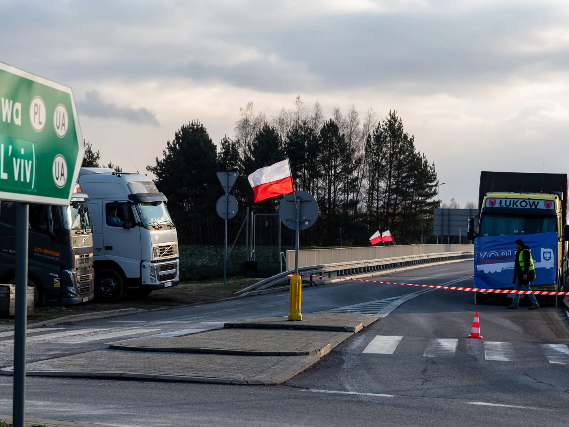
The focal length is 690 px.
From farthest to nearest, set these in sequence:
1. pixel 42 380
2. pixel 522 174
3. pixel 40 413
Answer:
pixel 522 174 → pixel 42 380 → pixel 40 413

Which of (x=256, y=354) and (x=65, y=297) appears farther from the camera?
(x=65, y=297)

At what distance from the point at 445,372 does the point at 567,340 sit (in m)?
4.55

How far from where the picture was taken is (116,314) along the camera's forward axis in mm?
17531

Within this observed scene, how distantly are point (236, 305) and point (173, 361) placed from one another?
979 cm

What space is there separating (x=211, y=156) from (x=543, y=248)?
45.1 meters

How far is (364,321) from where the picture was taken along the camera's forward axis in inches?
568

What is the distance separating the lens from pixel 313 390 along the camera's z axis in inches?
320

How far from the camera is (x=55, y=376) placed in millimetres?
8885

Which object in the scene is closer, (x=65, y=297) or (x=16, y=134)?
(x=16, y=134)

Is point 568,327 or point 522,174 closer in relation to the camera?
point 568,327

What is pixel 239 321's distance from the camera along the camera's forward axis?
14214 millimetres

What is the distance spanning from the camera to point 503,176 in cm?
2223

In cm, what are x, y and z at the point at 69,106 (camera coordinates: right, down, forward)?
(-109, -54, 349)

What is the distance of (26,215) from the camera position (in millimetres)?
3196

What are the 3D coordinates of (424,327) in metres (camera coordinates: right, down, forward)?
(2.88, 2.36, 14.19)

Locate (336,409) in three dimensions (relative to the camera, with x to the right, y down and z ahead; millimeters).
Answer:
(540, 2017, 7100)

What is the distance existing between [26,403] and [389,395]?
3.92m

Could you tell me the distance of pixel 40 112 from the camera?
3.27m

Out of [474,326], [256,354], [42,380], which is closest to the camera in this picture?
[42,380]

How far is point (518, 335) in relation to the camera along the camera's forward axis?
1340 cm

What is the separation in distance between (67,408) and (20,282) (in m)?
4.27

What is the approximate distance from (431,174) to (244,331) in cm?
5922
